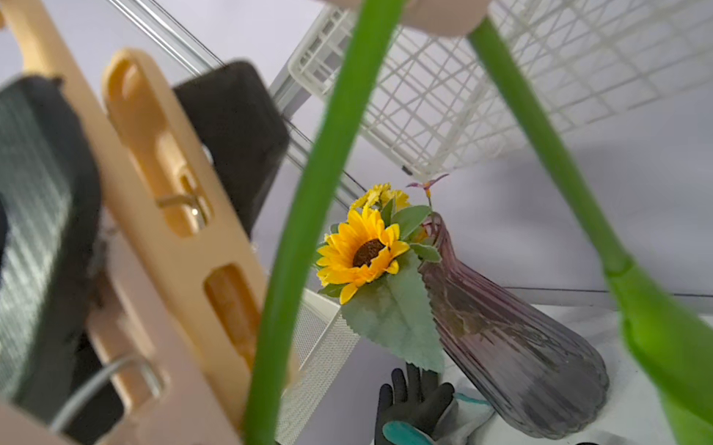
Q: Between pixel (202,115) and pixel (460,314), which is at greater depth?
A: It would be pixel (460,314).
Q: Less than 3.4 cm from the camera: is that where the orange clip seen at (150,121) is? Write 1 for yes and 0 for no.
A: 0
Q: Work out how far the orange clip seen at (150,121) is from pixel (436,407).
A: That's roughly 59.2 cm.
